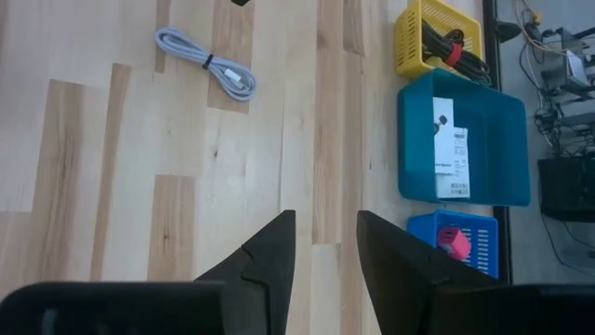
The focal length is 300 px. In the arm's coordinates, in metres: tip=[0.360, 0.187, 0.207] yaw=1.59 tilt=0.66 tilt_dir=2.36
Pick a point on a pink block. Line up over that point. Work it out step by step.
Pink block: at (453, 241)
Going straight down, the gripper lands at: (202, 204)
Error right in the image ≈ 0.357 m
Error up in the image ≈ -0.059 m
Image right, in the arm's axes = (cos(yaw), sin(yaw)) = (cos(1.59), sin(1.59)) = (-0.019, 1.000)
Image up, in the arm's axes = (-sin(yaw), cos(yaw)) = (-1.000, -0.019)
Move = error right × image right + error up × image up = 0.357 × (-0.019, 1.000) + (-0.059) × (-1.000, -0.019) = (0.052, 0.358) m
New position = tip + move = (0.360, 0.187) + (0.052, 0.358) = (0.412, 0.545) m
Length of the move = √(0.052² + 0.358²) = 0.362 m
Lined up to begin with (within 0.02 m)? 0.362 ≥ 0.02, so no
